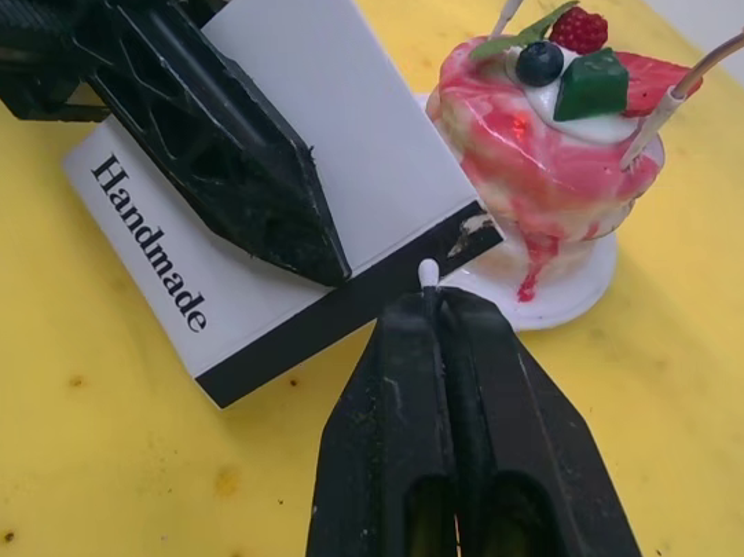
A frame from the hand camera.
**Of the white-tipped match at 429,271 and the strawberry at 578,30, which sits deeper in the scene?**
The strawberry

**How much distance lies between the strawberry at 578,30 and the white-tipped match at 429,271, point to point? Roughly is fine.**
Roughly 0.12 metres

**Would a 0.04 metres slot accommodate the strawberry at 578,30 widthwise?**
Yes

